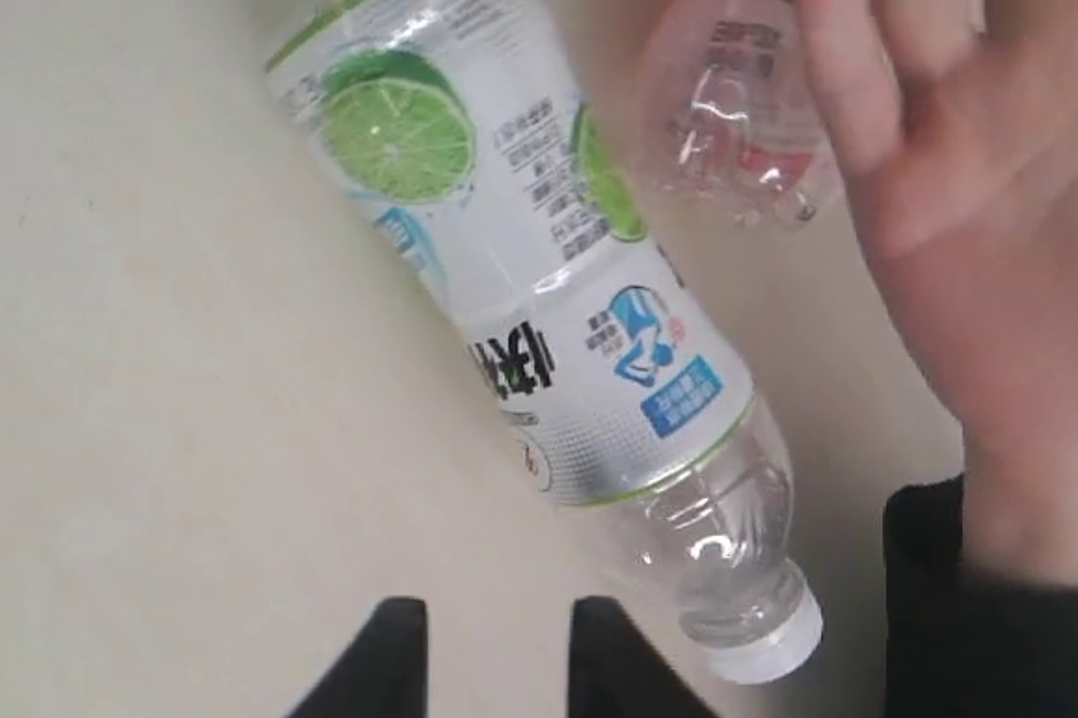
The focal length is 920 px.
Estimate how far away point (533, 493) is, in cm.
30.2
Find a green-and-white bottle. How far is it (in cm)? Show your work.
Pixel: (537, 315)
Edge pixels: (489, 386), (671, 263)
Span in pixels = sqrt((671 - 489)^2 + (386 - 263)^2) = 220 px
True span ≈ 5.7 cm
Distance from the camera = focal length * true span / span in pixels = 920 * 5.7 / 220 = 23.8 cm
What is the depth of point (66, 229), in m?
0.24
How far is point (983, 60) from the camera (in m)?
0.18
